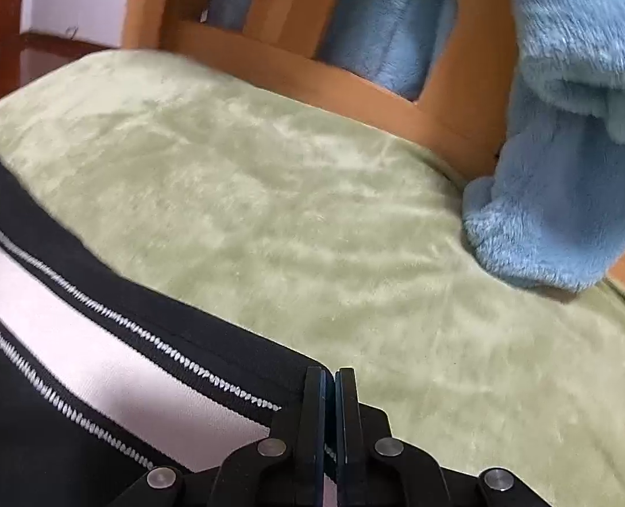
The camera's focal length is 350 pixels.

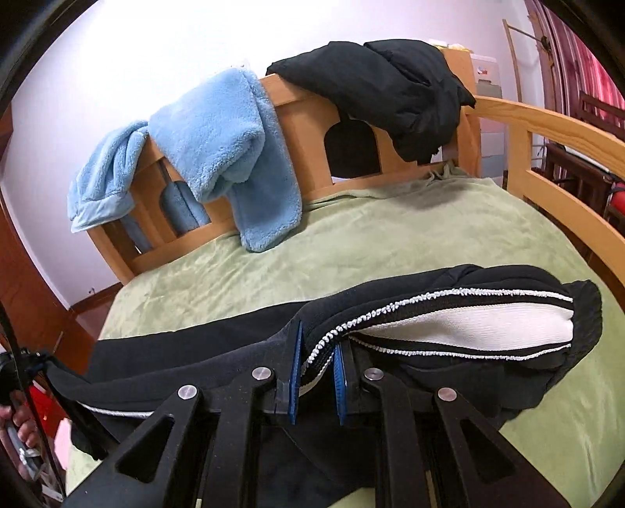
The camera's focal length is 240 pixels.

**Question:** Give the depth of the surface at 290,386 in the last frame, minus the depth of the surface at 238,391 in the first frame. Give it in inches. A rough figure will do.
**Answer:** -2

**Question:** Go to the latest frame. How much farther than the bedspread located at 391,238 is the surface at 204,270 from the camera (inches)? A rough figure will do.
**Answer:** 4

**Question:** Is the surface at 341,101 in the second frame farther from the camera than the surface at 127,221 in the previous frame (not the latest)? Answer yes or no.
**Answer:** yes

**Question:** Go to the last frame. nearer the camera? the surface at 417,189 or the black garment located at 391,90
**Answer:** black garment located at 391,90

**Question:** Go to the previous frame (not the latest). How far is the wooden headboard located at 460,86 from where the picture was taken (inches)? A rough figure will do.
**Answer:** 14

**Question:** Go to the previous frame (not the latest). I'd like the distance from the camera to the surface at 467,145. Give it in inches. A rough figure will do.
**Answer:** 15

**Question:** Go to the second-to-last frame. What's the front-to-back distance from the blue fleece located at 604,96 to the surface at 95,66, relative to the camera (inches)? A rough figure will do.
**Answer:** 7

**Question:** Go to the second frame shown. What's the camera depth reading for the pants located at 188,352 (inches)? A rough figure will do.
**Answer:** 15

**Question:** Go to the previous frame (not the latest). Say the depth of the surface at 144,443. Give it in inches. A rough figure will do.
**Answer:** 4

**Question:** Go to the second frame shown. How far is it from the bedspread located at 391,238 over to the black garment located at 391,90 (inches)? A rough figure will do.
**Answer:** 12

